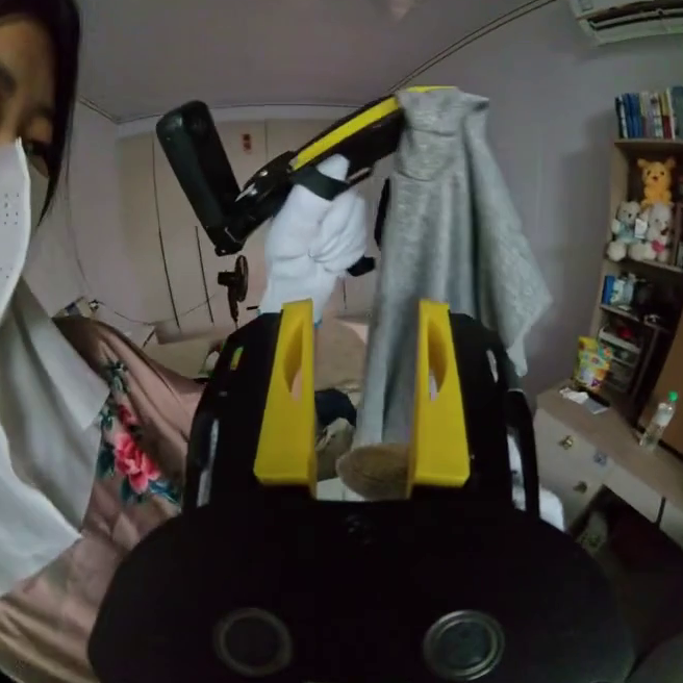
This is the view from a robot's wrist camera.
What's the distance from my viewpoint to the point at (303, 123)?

roughly 2.454 m

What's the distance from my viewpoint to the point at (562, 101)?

roughly 0.809 m

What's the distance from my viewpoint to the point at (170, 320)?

roughly 2.777 m

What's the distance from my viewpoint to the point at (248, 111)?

roughly 2.262 m

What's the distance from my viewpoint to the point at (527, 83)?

roughly 0.926 m

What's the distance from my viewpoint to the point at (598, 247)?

roughly 0.938 m

